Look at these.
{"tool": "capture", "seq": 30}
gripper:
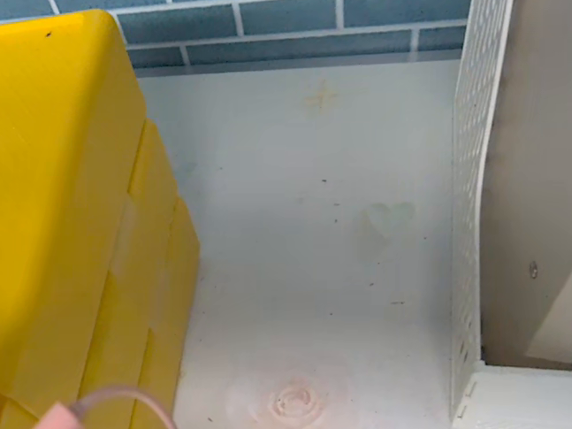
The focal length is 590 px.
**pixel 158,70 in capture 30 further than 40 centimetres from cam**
Yes.

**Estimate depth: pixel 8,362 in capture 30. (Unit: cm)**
That's 22.4 centimetres.

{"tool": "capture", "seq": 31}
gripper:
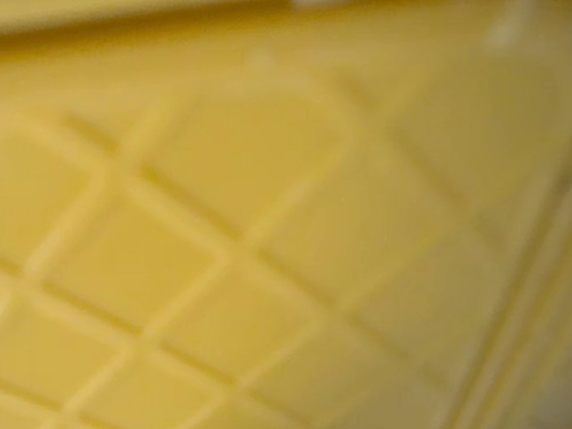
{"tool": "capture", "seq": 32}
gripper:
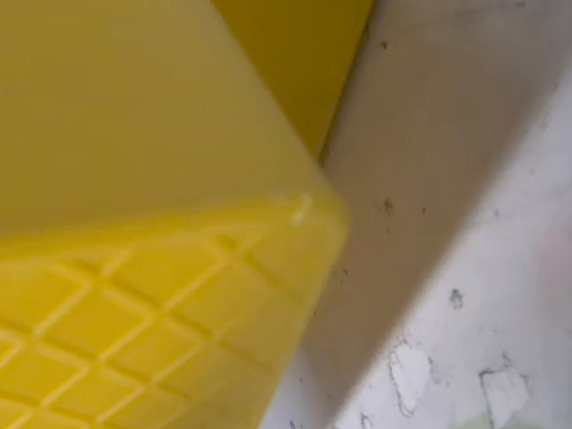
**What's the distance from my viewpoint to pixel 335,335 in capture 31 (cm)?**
Around 5.3 centimetres.

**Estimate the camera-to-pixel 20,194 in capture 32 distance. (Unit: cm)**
The depth is 5.4 centimetres.

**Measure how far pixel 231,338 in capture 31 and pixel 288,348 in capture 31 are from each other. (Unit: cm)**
Looks like 0.5 centimetres.

